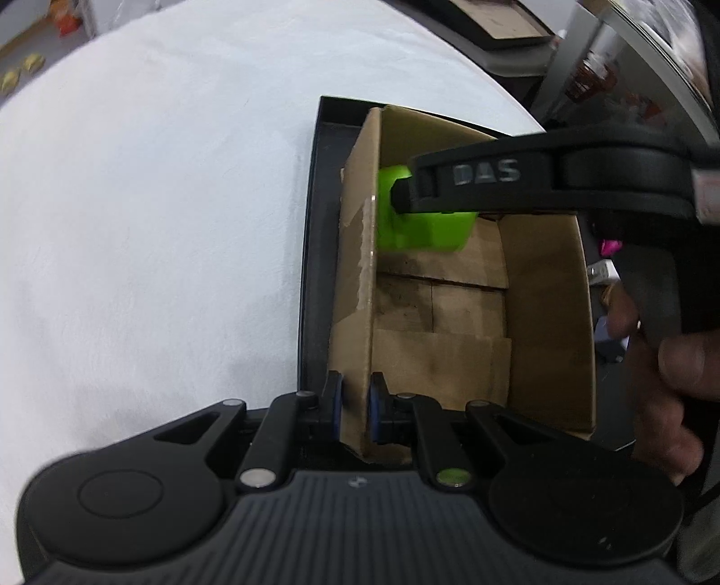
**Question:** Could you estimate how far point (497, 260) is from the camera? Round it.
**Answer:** Around 27cm.

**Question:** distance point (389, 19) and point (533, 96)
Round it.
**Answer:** Around 39cm.

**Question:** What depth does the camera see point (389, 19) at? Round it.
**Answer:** Around 37cm.

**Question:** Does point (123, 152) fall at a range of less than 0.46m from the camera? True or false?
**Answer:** True.

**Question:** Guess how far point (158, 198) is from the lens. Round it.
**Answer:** Around 23cm.

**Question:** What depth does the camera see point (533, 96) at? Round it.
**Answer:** Around 56cm.

